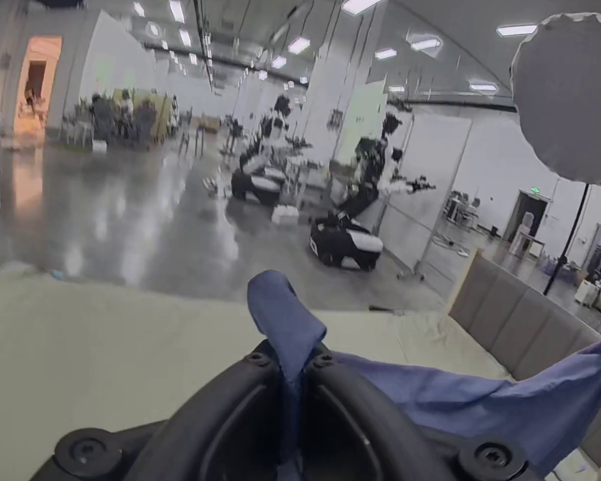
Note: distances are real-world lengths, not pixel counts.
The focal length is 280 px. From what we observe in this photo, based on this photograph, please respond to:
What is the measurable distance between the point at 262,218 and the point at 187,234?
115.9 cm

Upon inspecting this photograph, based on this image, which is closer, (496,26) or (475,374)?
(475,374)

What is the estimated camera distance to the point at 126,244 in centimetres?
197.7

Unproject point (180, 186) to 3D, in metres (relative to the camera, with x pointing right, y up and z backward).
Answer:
(-1.756, 0.776, -3.779)

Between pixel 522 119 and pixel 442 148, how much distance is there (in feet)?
5.606

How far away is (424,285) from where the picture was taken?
9.404 feet

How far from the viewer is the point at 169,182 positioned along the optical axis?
3.798 m

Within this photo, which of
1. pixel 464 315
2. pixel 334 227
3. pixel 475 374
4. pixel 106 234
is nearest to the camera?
pixel 475 374

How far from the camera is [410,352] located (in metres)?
0.952

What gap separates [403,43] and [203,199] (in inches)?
293.45

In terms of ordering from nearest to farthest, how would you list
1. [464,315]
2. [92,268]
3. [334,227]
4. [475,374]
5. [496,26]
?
[475,374], [464,315], [92,268], [334,227], [496,26]

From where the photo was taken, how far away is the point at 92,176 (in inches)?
123.37

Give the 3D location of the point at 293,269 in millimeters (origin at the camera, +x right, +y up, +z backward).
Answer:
(-58, -256, -2449)

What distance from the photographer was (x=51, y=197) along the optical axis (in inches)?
85.62

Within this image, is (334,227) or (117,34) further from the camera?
(117,34)

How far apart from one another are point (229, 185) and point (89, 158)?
267.5 cm

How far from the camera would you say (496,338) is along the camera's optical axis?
997 mm

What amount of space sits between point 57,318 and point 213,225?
90.91 inches

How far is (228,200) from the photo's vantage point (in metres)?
3.796

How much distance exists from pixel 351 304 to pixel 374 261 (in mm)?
772

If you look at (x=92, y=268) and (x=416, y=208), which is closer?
(x=92, y=268)

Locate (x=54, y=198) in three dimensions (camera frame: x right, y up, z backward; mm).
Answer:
(-2631, 406, -2189)

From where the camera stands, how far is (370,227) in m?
3.802
